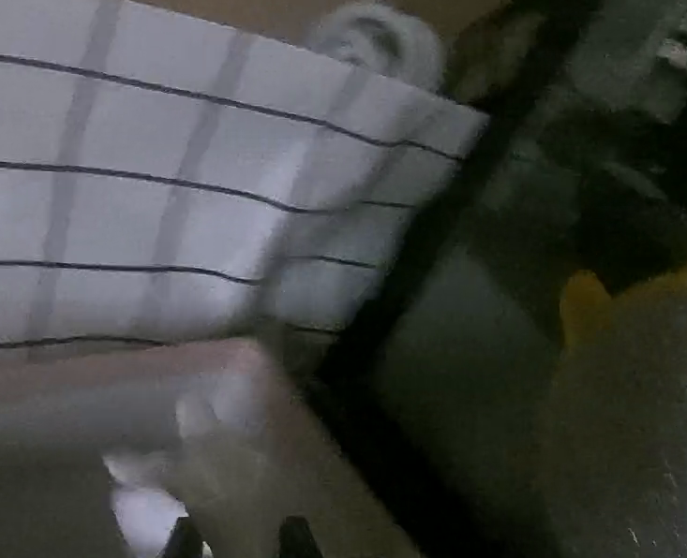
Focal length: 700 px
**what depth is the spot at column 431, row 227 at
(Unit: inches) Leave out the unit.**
12.4

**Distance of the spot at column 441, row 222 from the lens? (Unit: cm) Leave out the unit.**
31.2

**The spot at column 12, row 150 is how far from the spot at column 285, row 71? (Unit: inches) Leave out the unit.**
3.9

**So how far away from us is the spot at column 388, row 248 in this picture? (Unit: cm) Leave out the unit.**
32.9

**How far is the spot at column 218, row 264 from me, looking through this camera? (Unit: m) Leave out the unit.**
0.292

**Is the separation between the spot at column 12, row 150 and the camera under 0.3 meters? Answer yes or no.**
yes

